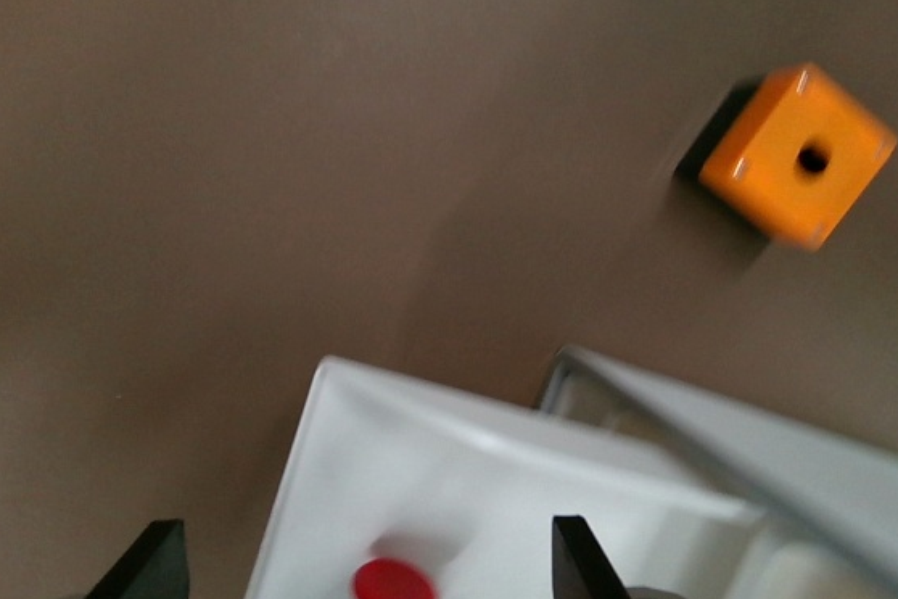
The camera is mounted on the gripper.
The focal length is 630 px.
to get to the orange box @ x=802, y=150, which way does the gripper go and how far on each axis
Answer in a sentence. Go 247 mm right, 126 mm up and 219 mm forward.
The gripper needs to line up with the red button; what side-to-side move does that take? Tell me briefly. 5 mm right or so.
Is the red button beyond where the jaws end up after a 59 mm advance along their pointing direction? Yes.
